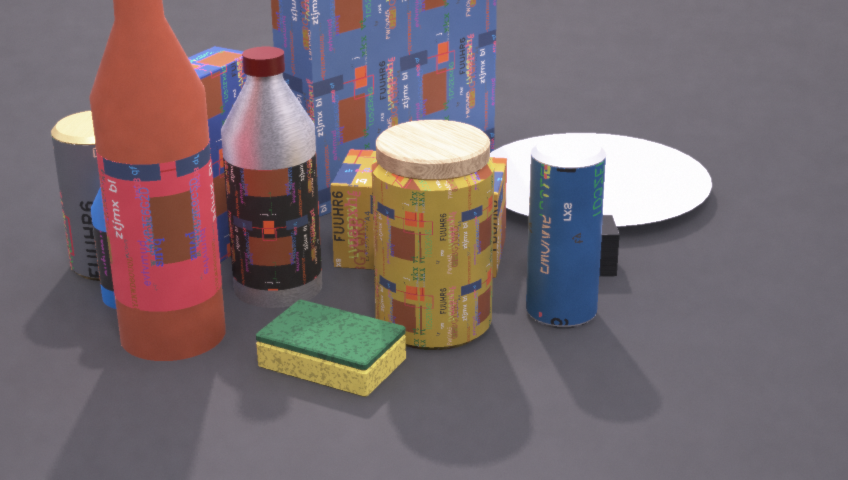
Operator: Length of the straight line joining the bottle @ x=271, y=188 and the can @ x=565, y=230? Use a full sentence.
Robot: The distance of the bottle @ x=271, y=188 from the can @ x=565, y=230 is about 21.4 centimetres.
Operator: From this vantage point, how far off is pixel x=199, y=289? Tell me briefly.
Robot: The camera is separated from pixel x=199, y=289 by 90.0 centimetres.
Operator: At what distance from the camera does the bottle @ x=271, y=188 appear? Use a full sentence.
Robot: From where the picture was taken, the bottle @ x=271, y=188 is about 93.7 centimetres away.
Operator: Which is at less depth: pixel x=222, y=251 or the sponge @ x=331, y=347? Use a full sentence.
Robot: Pixel x=222, y=251 and the sponge @ x=331, y=347 differ in depth, and the closer of them is the sponge @ x=331, y=347.
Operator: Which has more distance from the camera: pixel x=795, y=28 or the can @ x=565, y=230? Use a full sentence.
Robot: Out of the can @ x=565, y=230 and pixel x=795, y=28, the one further from the camera is pixel x=795, y=28.
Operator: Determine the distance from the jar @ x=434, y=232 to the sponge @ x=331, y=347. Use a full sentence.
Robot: The distance of the jar @ x=434, y=232 from the sponge @ x=331, y=347 is about 10.4 centimetres.
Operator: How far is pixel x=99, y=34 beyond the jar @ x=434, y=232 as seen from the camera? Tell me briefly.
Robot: Depth-wise, pixel x=99, y=34 exceeds the jar @ x=434, y=232 by 74.4 centimetres.
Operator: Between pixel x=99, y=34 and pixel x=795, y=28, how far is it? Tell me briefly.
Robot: The distance separating pixel x=795, y=28 and pixel x=99, y=34 is roughly 87.2 centimetres.
